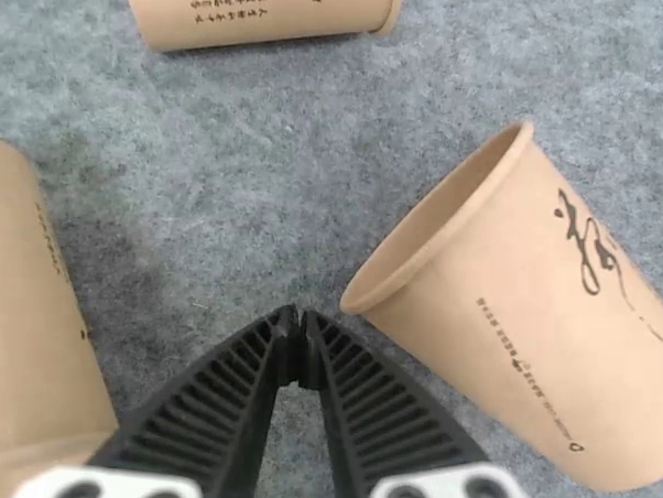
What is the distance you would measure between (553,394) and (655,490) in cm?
9.2

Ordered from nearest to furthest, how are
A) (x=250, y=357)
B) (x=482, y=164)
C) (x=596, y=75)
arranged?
(x=250, y=357), (x=482, y=164), (x=596, y=75)

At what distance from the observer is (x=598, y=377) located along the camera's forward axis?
0.384 ft

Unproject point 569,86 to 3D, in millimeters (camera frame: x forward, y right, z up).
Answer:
(218, 105, 72)

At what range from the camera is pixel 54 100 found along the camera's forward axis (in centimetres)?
17.7

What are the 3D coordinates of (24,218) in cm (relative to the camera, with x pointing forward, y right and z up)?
(12.0, -7.4, 0.7)

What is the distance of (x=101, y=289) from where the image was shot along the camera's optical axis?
16.0 centimetres

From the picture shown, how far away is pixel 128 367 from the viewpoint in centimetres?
15.3

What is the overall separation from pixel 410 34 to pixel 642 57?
11.4cm

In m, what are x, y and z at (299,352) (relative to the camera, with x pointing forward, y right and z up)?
(0.131, -0.009, -0.027)

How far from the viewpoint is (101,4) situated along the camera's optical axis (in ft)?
0.628

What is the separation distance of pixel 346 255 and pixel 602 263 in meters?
0.082

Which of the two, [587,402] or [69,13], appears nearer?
[587,402]

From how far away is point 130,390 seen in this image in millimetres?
151

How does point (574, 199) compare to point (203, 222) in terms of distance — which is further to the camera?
point (203, 222)

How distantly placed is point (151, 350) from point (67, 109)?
0.092 m

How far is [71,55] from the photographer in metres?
0.183

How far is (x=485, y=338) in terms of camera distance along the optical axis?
0.119m

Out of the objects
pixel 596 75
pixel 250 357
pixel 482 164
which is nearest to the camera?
pixel 250 357

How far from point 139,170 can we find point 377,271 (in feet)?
0.295

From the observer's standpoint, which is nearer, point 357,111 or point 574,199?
point 574,199

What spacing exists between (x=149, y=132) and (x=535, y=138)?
0.153 meters

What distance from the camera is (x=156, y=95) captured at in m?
0.184
